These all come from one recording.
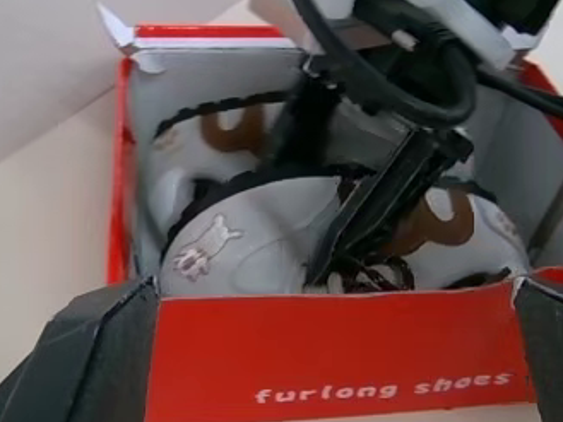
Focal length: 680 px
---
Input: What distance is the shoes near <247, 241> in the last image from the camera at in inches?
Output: 10.4
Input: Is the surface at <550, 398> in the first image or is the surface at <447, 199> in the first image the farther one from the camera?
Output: surface at <447, 199> in the first image
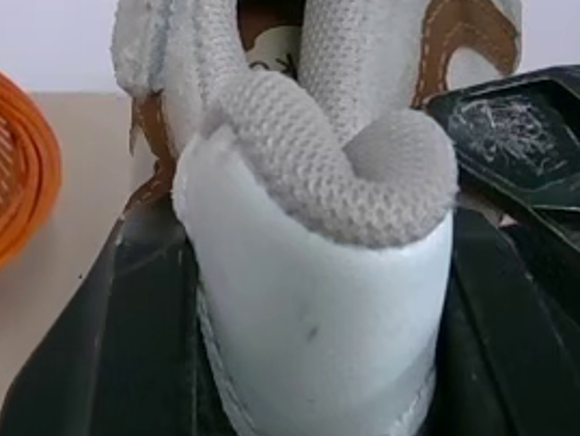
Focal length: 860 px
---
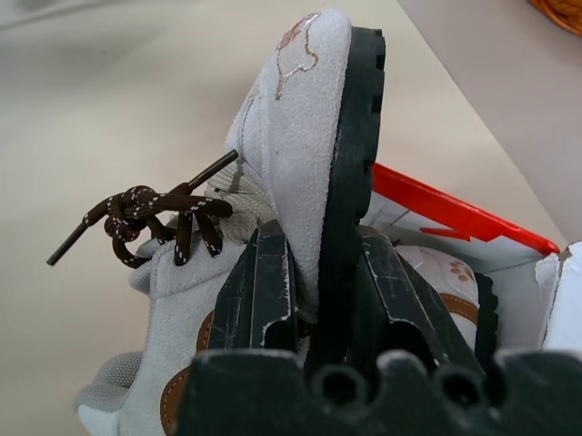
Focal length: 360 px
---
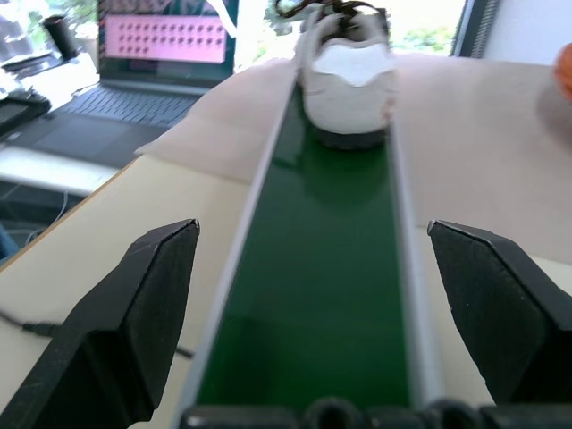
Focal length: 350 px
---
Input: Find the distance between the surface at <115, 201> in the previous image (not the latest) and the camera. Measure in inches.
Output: 4.5
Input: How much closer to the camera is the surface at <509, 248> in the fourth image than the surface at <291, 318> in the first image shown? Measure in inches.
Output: 5.6
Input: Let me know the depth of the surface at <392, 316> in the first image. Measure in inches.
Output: 8.9
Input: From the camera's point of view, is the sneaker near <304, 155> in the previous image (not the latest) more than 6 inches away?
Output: Nope
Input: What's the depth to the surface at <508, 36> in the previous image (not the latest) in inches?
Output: 12.0
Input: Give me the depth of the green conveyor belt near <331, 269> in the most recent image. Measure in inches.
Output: 6.1
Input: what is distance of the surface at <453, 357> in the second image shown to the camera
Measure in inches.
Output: 2.8
